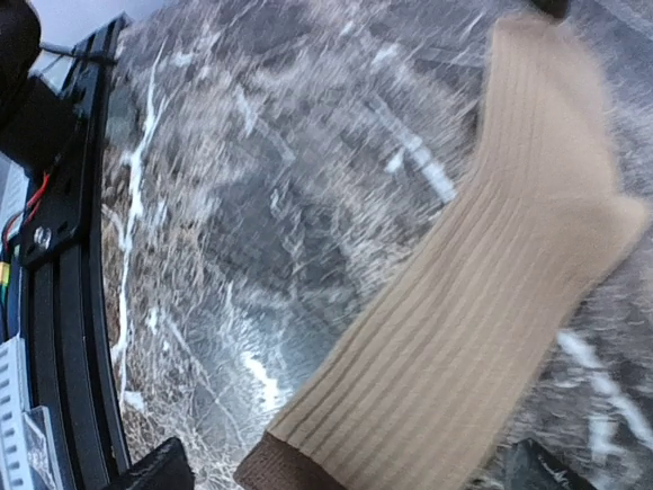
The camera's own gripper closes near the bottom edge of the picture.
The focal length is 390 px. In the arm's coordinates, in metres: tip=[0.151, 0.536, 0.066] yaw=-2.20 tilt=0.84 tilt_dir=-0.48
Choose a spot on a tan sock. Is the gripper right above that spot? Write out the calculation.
Tan sock: pixel (409, 404)
Going straight down, the gripper lands at: (371, 452)
Gap right in the picture ≈ 0.014 m
Gap up in the picture ≈ 0.019 m
Picture right, in the arm's axes = (cos(yaw), sin(yaw)) = (cos(-2.20), sin(-2.20)) = (-0.589, -0.808)
Picture up, in the arm's axes = (-sin(yaw), cos(yaw)) = (0.808, -0.589)
Move = gap right × picture right + gap up × picture up = 0.014 × (-0.589, -0.808) + 0.019 × (0.808, -0.589) = (0.007, -0.023) m
Target = tip + move = (0.151, 0.536) + (0.007, -0.023) = (0.158, 0.513) m
Distance to move = √(0.007² + (-0.023)²) = 0.024 m
Lined up (within 0.02 m)? 0.024 ≥ 0.02, so no
